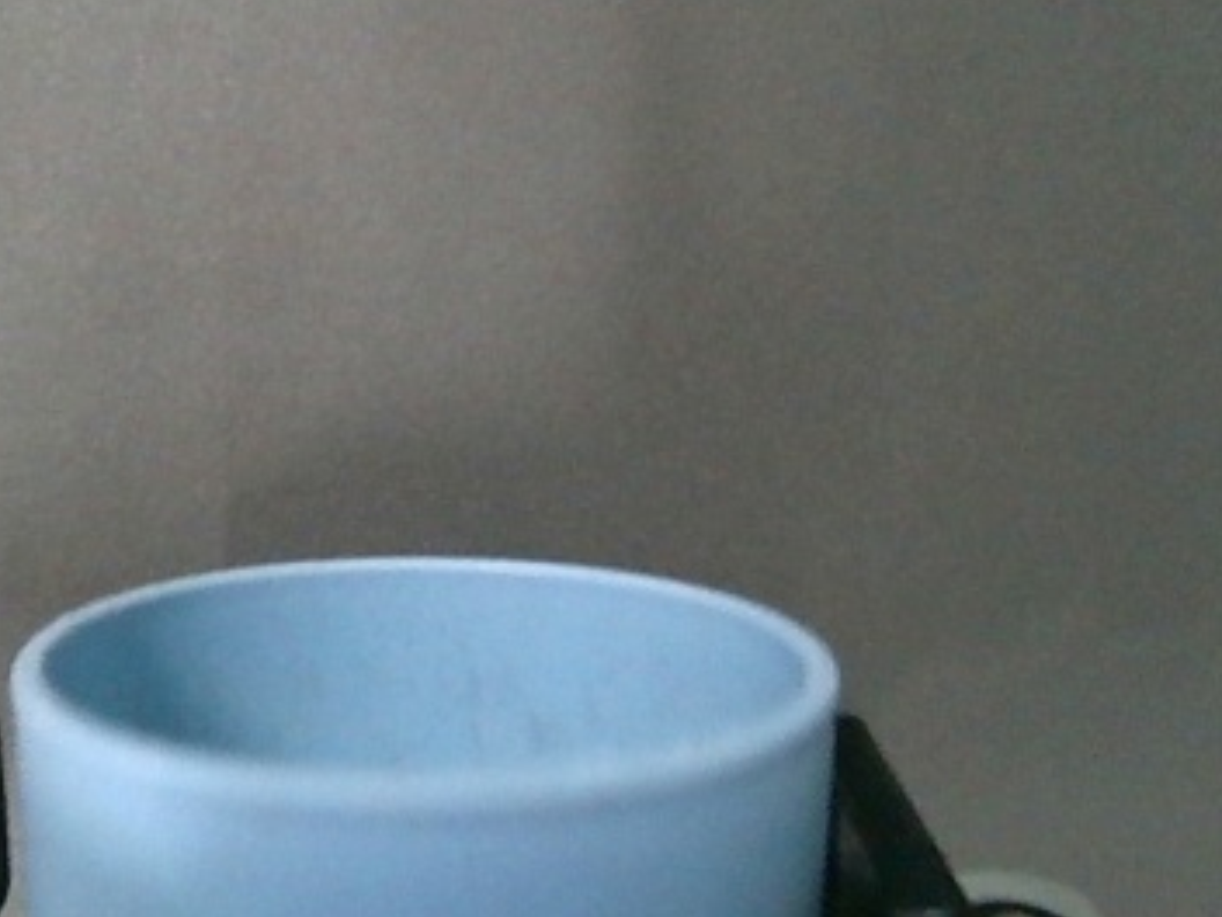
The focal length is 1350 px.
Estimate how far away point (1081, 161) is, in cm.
17.4
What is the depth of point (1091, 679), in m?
0.17
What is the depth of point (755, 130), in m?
0.17
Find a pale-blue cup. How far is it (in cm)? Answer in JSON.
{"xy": [400, 838], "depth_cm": 10.5}
